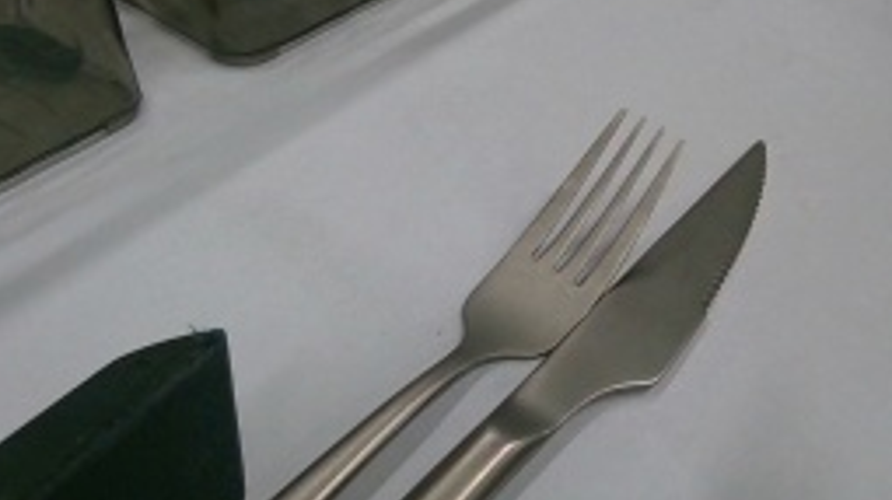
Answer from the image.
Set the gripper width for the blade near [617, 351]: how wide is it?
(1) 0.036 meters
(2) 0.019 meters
(2) 0.019 meters

